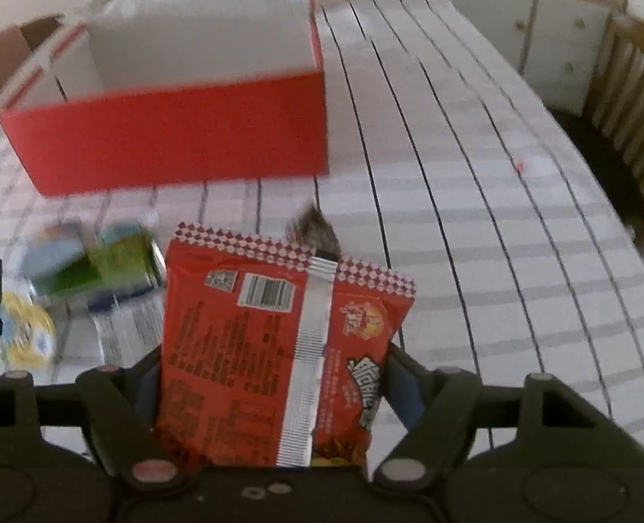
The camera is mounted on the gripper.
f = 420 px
Q1. depth from camera for the red box @ column 177, row 132
Give it in centimeters. Return JSON.
A1. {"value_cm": 29.0}

Q2. So which is further, the spot at pixel column 397, row 168 or the red snack packet @ column 284, row 347? Return JSON.
A2. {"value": "spot at pixel column 397, row 168"}

Q3. Determine whether the spot at pixel column 630, row 283 or the spot at pixel column 292, row 402 is closer to the camera. Return JSON.
A3. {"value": "spot at pixel column 292, row 402"}

Q4. Could you estimate how far the spot at pixel column 291, row 238 is from the camera? Give it in centimeters. Return JSON.
A4. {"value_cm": 26.3}

Q5. How far from the camera would you say the spot at pixel column 322, row 435 is? Give it in centimeters. Return JSON.
A5. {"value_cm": 10.3}

Q6. Do you think the spot at pixel column 377, row 341 or the spot at pixel column 505, row 44 is closer to the camera? Return JSON.
A6. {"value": "spot at pixel column 377, row 341"}

